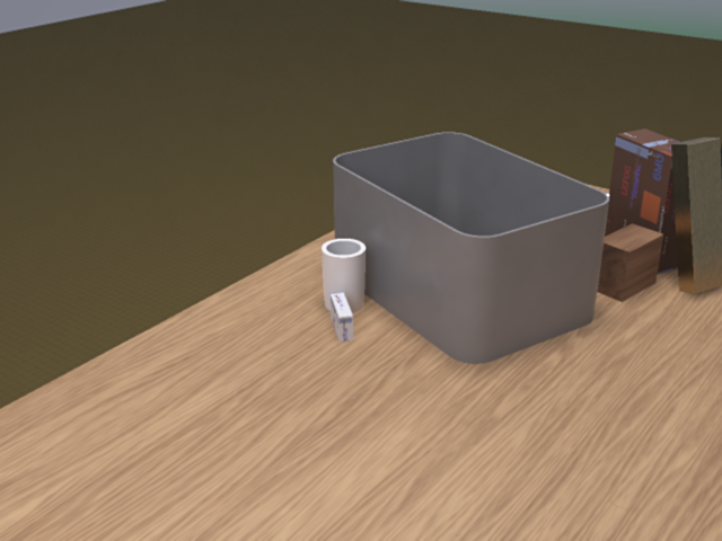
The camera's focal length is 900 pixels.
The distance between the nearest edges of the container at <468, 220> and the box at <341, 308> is 2 in.
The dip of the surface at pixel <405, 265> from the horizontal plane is 90°.
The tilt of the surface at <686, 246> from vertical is 0°.
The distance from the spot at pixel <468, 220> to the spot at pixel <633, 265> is 9 in.
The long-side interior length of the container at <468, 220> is 10 in.
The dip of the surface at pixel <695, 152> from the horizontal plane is 74°.
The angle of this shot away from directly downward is 63°.
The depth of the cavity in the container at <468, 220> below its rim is 5 in.
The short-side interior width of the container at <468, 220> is 7 in.
